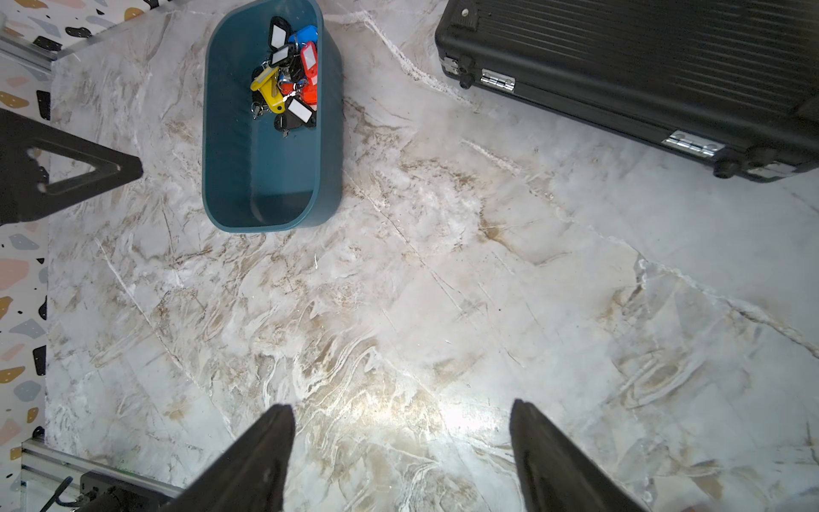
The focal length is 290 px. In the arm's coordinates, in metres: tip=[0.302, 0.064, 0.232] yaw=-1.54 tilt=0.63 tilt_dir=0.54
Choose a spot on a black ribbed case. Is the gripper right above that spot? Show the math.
Black ribbed case: pixel (643, 56)
Spot straight below the gripper: (474, 323)
Offset right in the image: about 0.130 m
Offset up in the image: about 0.196 m
Image right, in the arm's axes = (cos(yaw), sin(yaw)) = (cos(-1.54), sin(-1.54)) = (0.031, -1.000)
Image up, in the arm's axes = (-sin(yaw), cos(yaw)) = (1.000, 0.031)
Move = offset right * image right + offset up * image up = 0.130 * (0.031, -1.000) + 0.196 * (1.000, 0.031) = (0.200, -0.124) m
Goal = tip + move = (0.302, 0.064) + (0.200, -0.124) = (0.502, -0.060) m
Distance to move = sqrt(0.200^2 + (-0.124)^2) = 0.235 m
Lined up (within 0.02 m)? 0.235 >= 0.02, so no
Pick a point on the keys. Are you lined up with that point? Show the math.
Keys: pixel (288, 88)
Spot straight below the gripper: (474, 323)
Offset right in the image: about -0.228 m
Offset up in the image: about 0.270 m
Image right, in the arm's axes = (cos(yaw), sin(yaw)) = (cos(-1.54), sin(-1.54)) = (0.031, -1.000)
Image up, in the arm's axes = (-sin(yaw), cos(yaw)) = (1.000, 0.031)
Move = offset right * image right + offset up * image up = -0.228 * (0.031, -1.000) + 0.270 * (1.000, 0.031) = (0.263, 0.236) m
Goal = tip + move = (0.302, 0.064) + (0.263, 0.236) = (0.565, 0.300) m
Distance to move = sqrt(0.263^2 + 0.236^2) = 0.353 m
Lined up (within 0.02 m)? 0.353 >= 0.02, so no
